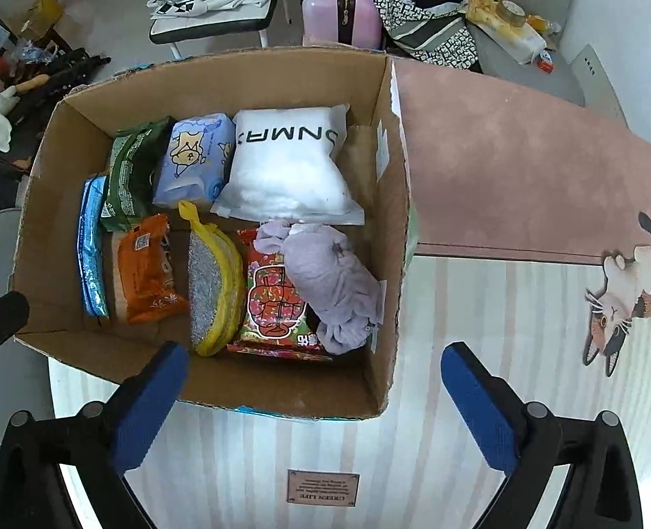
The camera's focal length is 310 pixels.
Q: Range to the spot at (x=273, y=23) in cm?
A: It's 113.4 cm away.
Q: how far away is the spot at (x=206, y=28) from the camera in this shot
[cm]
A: Approximately 68.2 cm.
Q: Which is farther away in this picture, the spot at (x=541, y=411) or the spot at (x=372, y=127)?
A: It's the spot at (x=372, y=127).
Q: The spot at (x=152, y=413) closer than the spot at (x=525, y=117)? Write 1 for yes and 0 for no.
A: 1
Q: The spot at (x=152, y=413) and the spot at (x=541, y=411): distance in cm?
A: About 11.7 cm apart.
